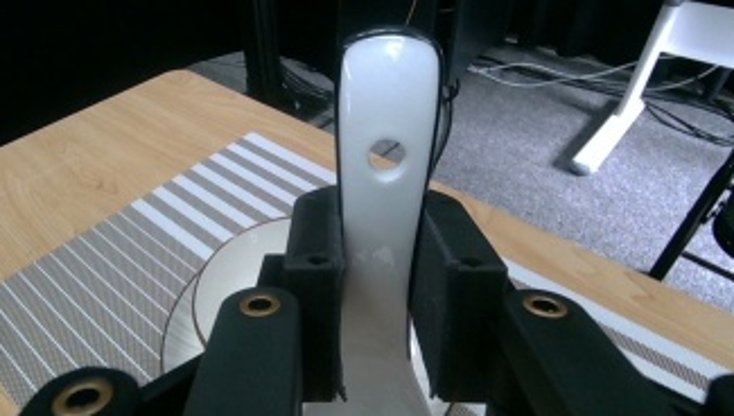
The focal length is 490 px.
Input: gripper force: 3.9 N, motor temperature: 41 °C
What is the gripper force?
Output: 3.9 N
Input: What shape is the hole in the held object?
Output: Round.
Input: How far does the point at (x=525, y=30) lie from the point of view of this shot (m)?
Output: The camera is 2.112 m from the point at (x=525, y=30).
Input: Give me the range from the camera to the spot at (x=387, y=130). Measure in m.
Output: The spot at (x=387, y=130) sits about 0.087 m away.
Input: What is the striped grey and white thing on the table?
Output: It looks like a placemat.
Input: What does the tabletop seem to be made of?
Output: Light wood.
